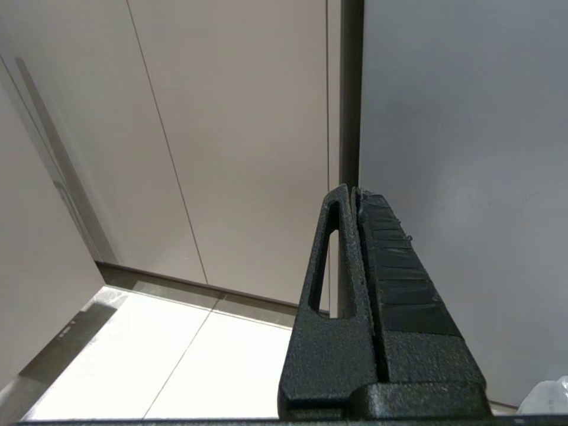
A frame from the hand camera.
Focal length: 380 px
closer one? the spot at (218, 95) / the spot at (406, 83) spot at (406, 83)
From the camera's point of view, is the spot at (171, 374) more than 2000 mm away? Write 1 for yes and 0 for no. 0
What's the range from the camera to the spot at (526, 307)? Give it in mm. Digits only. 565
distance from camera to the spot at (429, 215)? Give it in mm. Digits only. 539
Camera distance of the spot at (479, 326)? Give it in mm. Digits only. 628
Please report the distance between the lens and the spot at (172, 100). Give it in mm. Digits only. 684
